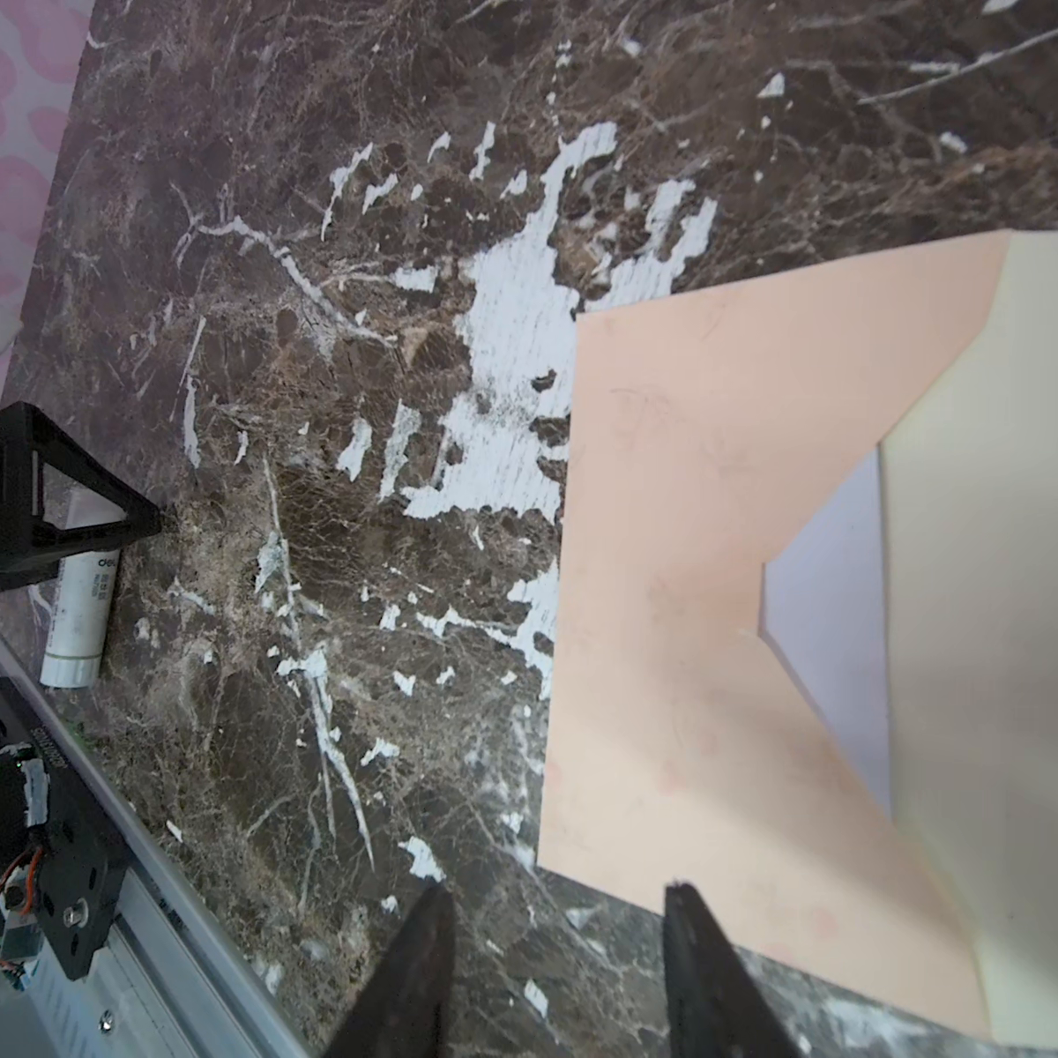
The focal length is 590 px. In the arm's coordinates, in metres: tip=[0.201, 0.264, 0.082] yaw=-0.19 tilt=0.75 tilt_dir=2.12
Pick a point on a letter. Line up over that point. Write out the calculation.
Letter: at (834, 623)
Where the gripper would land: (698, 748)
Error right in the picture ~ 0.035 m
Error up in the picture ~ 0.032 m
Picture right, in the arm's axes = (cos(yaw), sin(yaw)) = (cos(-0.19), sin(-0.19)) = (0.982, -0.189)
Picture up, in the arm's axes = (-sin(yaw), cos(yaw)) = (0.189, 0.982)
Move = error right * picture right + error up * picture up = 0.035 * (0.982, -0.189) + 0.032 * (0.189, 0.982) = (0.040, 0.025) m
Goal = tip + move = (0.201, 0.264) + (0.040, 0.025) = (0.241, 0.289) m
Distance to move = sqrt(0.040**2 + 0.025**2) = 0.047 m
Lined up before the move (within 0.02 m)? 0.047 >= 0.02, so no
